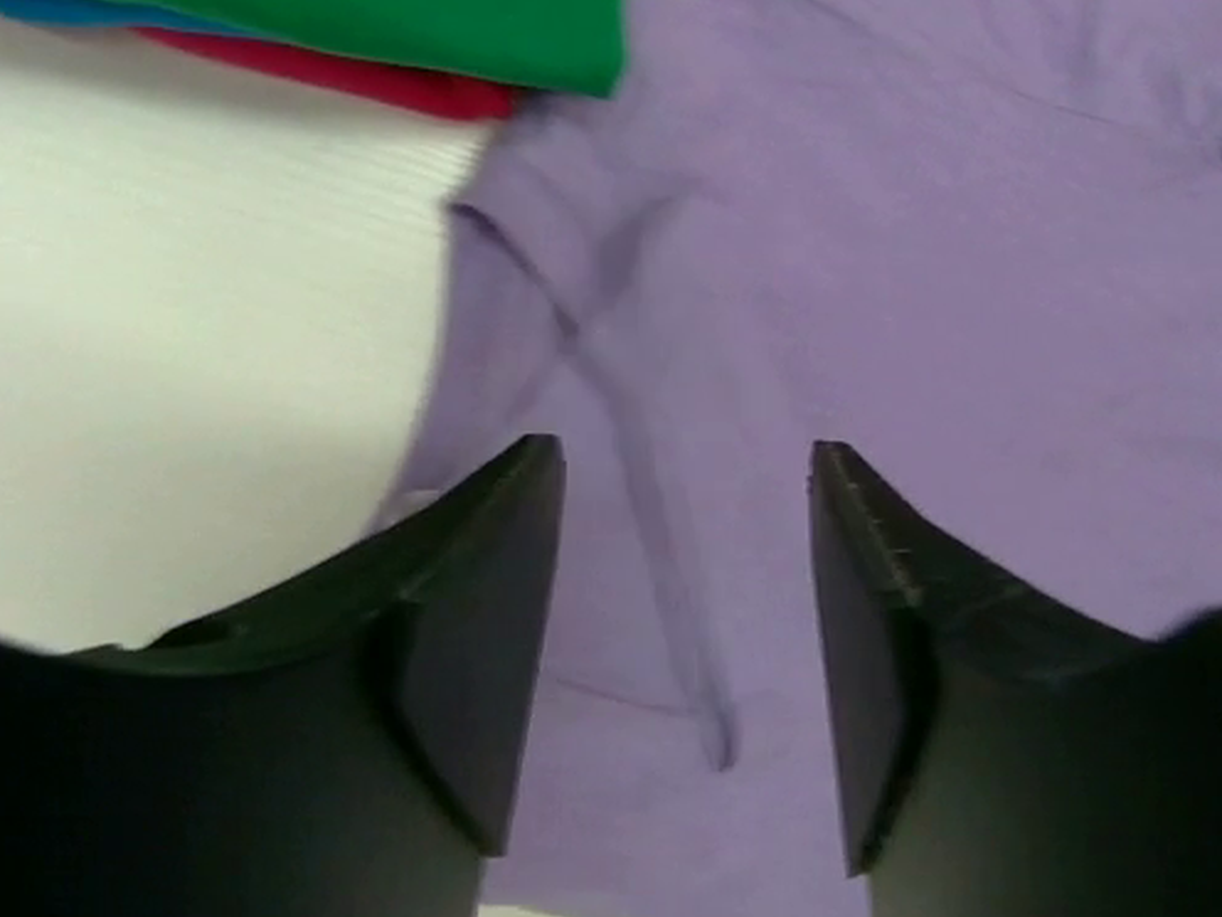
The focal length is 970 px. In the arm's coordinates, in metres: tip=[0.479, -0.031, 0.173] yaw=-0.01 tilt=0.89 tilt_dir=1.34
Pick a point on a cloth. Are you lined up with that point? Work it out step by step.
Cloth: pixel (1006, 195)
Going straight down, the gripper lands at: (566, 393)
Error right in the image: about 0.151 m
Error up in the image: about 0.068 m
Image right, in the arm's axes = (cos(yaw), sin(yaw)) = (cos(-0.01), sin(-0.01)) = (1.000, -0.010)
Image up, in the arm's axes = (-sin(yaw), cos(yaw)) = (0.010, 1.000)
Move = error right * image right + error up * image up = 0.151 * (1.000, -0.010) + 0.068 * (0.010, 1.000) = (0.152, 0.066) m
Target = tip + move = (0.479, -0.031) + (0.152, 0.066) = (0.631, 0.035) m
Length of the move = sqrt(0.152^2 + 0.066^2) = 0.166 m
Lined up (within 0.02 m)? 0.166 >= 0.02, so no
